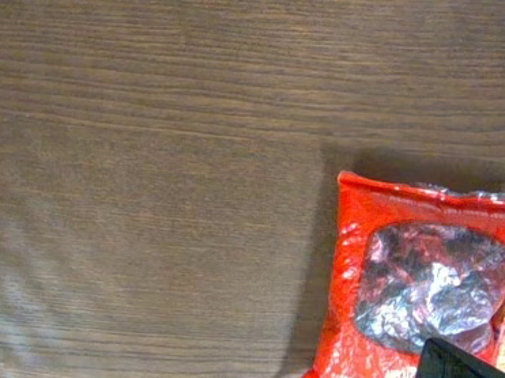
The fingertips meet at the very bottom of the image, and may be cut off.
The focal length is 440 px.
Prompt: how far till the fingertips are even with the red snack bag located at (434,242)
In centimeters, please. Return JSON.
Response: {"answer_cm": 13.9}

Prompt: Sideways adjustment for the red snack bag located at (434,242)? In centimeters, please. Return JSON. Count right as positive.
Response: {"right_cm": 12.7}

